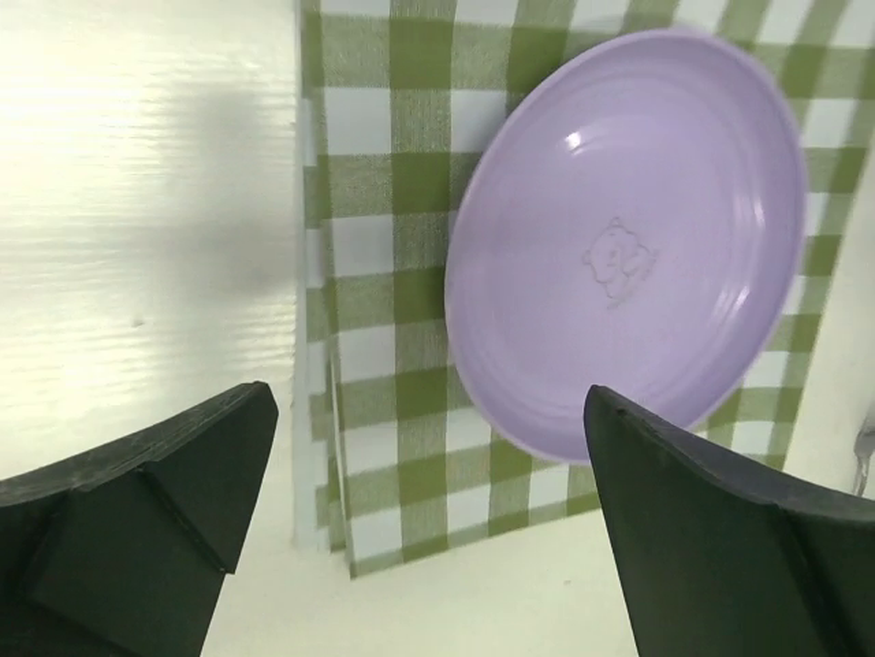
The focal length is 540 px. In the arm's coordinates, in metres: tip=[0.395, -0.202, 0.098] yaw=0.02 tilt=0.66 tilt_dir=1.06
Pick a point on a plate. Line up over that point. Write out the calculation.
Plate: at (626, 238)
Where the gripper would land: (359, 307)
Error right in the picture ≈ 0.133 m
Error up in the picture ≈ 0.022 m
Picture right, in the arm's axes = (cos(yaw), sin(yaw)) = (cos(0.02), sin(0.02)) = (1.000, 0.020)
Picture up, in the arm's axes = (-sin(yaw), cos(yaw)) = (-0.020, 1.000)
Move = error right × picture right + error up × picture up = 0.133 × (1.000, 0.020) + 0.022 × (-0.020, 1.000) = (0.133, 0.025) m
New position = tip + move = (0.395, -0.202) + (0.133, 0.025) = (0.528, -0.177) m
Distance to move = √(0.133² + 0.025²) = 0.135 m
Lined up before moving (within 0.02 m)? 0.135 ≥ 0.02, so no
